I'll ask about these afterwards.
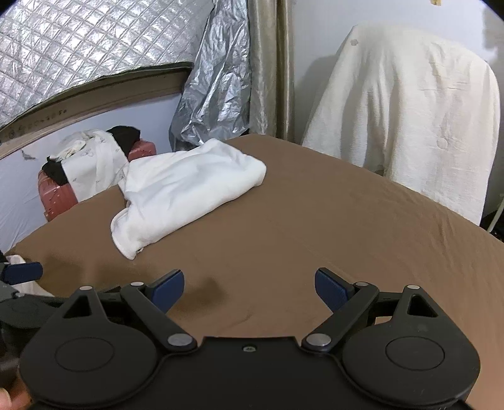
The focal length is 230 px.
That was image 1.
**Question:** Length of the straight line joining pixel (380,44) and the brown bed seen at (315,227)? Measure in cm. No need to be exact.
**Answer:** Roughly 80 centimetres

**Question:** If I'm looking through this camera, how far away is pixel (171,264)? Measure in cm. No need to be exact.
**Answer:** Roughly 40 centimetres

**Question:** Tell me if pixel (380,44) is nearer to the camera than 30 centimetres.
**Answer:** No

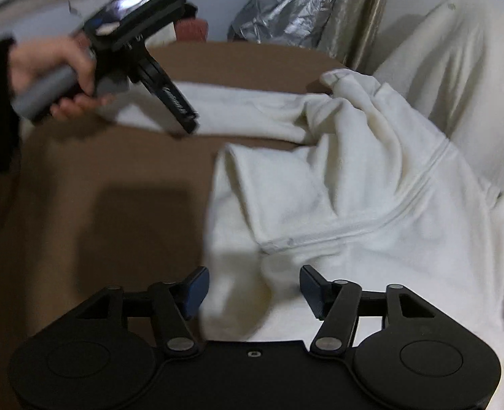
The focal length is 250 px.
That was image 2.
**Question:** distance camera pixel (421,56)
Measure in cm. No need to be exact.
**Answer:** Roughly 65 centimetres

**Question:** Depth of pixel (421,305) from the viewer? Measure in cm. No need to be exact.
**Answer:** Roughly 7 centimetres

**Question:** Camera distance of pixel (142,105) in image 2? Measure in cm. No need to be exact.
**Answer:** Roughly 30 centimetres

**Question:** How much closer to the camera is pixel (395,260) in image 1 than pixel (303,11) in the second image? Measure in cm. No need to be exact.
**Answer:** 50 centimetres

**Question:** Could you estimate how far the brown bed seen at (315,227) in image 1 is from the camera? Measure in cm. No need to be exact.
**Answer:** Roughly 46 centimetres

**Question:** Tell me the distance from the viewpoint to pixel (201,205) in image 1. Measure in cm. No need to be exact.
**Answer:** Roughly 50 centimetres

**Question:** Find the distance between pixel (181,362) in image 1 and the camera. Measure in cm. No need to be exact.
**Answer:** Roughly 5 centimetres

